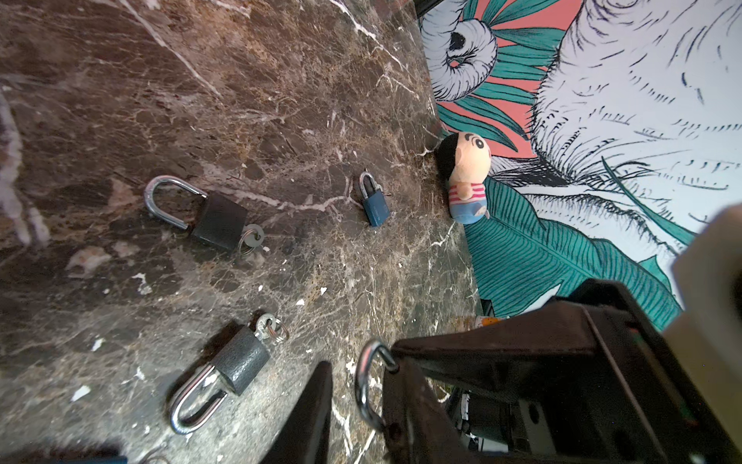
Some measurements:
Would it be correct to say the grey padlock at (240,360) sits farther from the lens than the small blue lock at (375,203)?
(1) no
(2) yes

1

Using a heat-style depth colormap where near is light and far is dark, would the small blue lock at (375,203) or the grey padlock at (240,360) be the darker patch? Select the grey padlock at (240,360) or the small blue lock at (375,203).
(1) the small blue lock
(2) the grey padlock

1

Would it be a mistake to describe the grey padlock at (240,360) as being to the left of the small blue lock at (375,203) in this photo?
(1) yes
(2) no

2

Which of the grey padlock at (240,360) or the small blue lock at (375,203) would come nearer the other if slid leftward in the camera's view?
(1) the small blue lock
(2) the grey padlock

1

